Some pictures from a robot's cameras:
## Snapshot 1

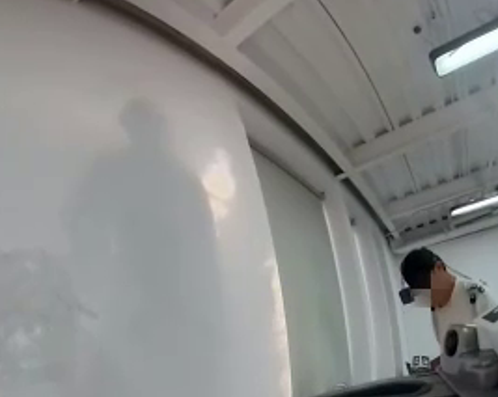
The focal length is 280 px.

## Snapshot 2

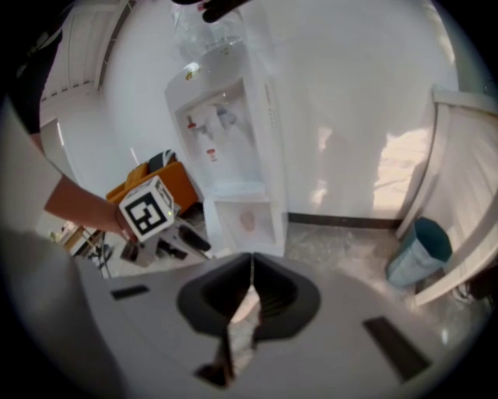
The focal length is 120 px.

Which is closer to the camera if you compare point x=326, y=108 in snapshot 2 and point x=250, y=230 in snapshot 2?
Point x=326, y=108 in snapshot 2.
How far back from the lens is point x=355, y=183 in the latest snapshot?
1.5 feet.
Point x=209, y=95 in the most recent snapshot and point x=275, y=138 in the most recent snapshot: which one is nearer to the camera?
Point x=209, y=95 in the most recent snapshot.
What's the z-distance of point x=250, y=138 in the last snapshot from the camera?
1.0 feet.
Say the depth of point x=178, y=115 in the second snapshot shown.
1.0 feet.
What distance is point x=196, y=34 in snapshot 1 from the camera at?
4.8 feet.
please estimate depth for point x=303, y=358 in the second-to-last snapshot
5.0 feet.
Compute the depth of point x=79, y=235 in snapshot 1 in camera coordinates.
1.9 feet.
